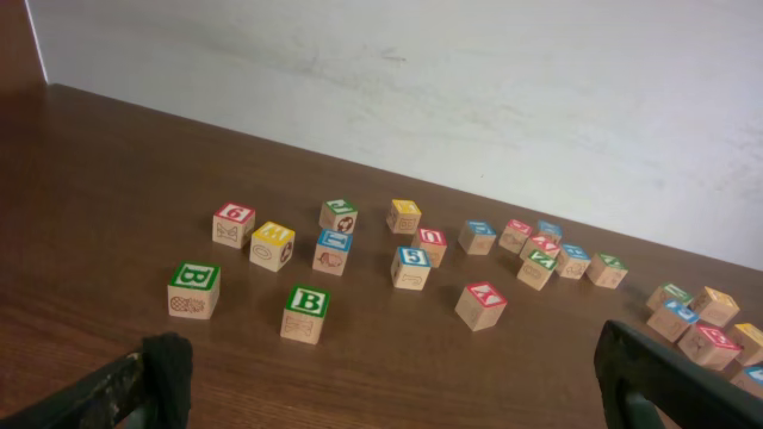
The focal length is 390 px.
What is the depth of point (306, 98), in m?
0.586
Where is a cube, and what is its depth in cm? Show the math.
Pixel: (305, 309)
Edge pixels: (298, 340), (311, 288)
Size in the image = √((311 − 298)² + (340 − 288)²) = 54 px
Actual size ≈ 4.1 cm
Depth = focal length × actual size ÷ size in the image = 390 × 4.1 ÷ 54 = 29.6 cm
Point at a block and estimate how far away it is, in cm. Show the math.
Pixel: (194, 284)
Edge pixels: (190, 317), (197, 262)
Size in the image = √((197 − 190)² + (317 − 262)²) = 55 px
Actual size ≈ 4.1 cm
Depth = focal length × actual size ÷ size in the image = 390 × 4.1 ÷ 55 = 29.1 cm
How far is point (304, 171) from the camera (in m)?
0.557
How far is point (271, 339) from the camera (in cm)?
29.9
